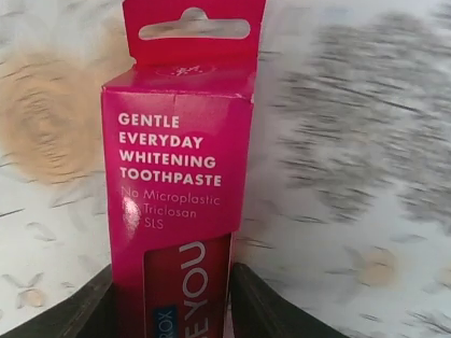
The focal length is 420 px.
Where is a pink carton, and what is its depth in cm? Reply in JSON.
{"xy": [177, 114], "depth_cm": 9.8}
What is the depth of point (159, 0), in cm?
11.8
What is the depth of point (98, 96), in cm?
13.5
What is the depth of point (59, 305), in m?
0.10
